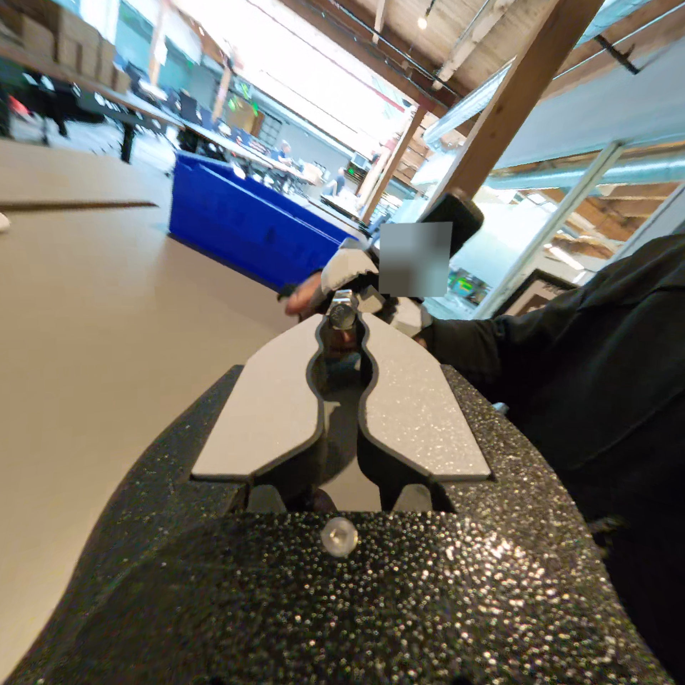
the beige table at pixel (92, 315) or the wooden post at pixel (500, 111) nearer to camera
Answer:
The beige table
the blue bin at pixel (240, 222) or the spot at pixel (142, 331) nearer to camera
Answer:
The spot at pixel (142, 331)
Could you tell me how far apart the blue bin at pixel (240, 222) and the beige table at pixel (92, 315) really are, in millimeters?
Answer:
Roughly 238 mm
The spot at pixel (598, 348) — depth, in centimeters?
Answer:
Roughly 32 cm
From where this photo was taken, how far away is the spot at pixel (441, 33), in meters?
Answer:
Roughly 4.14 m
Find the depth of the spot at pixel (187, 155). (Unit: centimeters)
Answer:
Roughly 39 cm
